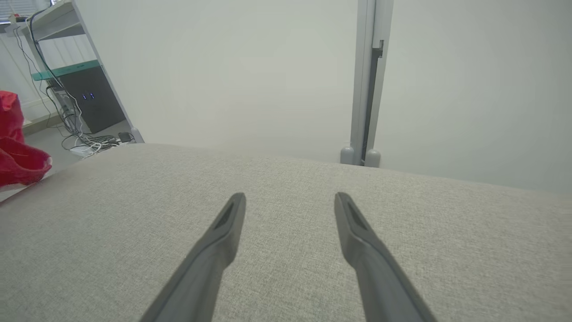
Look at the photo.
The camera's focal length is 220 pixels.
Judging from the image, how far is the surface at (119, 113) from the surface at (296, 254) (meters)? 2.490
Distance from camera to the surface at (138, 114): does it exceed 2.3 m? no
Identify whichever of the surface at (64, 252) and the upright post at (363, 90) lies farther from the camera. upright post at (363, 90)
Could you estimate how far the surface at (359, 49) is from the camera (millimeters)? 509
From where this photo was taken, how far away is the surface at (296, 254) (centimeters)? 19.8
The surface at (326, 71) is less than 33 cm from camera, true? no
